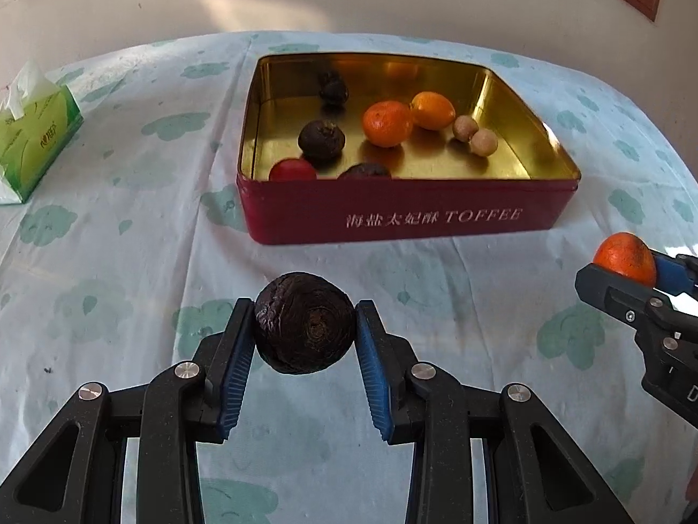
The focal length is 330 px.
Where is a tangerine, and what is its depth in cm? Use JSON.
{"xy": [386, 122], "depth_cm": 23.6}
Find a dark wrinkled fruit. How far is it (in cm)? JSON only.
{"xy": [303, 322], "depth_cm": 10.5}
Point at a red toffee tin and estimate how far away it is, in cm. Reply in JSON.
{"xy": [408, 215], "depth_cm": 18.4}
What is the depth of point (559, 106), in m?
0.332
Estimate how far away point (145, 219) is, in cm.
21.6
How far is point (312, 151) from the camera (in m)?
0.242
